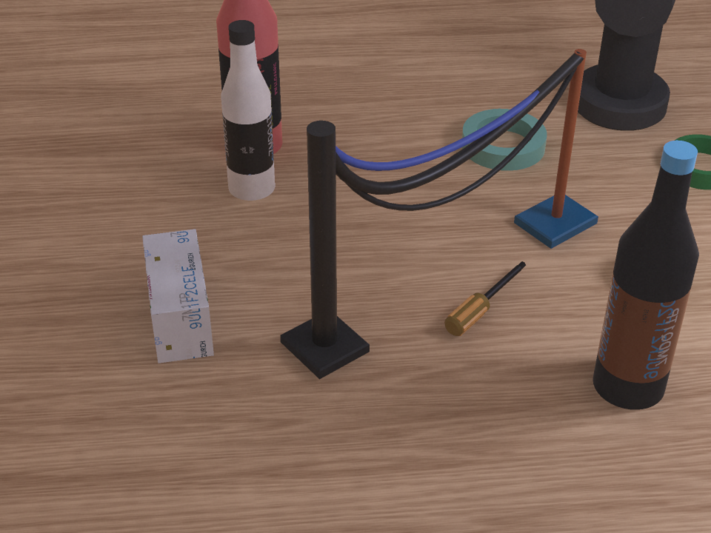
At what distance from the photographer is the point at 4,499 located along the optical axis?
1136mm

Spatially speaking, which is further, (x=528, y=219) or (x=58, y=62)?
(x=58, y=62)

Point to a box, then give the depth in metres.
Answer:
[178,296], 1.250 metres

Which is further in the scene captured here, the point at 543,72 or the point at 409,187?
the point at 543,72

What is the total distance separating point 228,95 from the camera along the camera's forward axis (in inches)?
55.59

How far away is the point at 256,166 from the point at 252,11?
0.189m

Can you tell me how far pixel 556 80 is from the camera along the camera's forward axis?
4.259 ft

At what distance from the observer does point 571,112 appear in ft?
4.434

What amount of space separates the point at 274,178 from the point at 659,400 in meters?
0.563

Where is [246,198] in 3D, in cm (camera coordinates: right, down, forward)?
(-13.7, -8.7, 149.7)

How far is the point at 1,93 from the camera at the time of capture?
5.541 feet

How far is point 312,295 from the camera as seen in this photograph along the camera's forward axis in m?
1.235

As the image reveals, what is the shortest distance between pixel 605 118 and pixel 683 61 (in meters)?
0.234

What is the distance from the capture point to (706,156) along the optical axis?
1578 millimetres

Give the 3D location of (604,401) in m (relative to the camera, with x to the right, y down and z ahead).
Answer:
(0.261, 0.141, 1.237)

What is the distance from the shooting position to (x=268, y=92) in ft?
4.681

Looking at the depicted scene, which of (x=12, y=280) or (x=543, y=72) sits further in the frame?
(x=543, y=72)

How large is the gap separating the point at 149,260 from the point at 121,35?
0.643 m
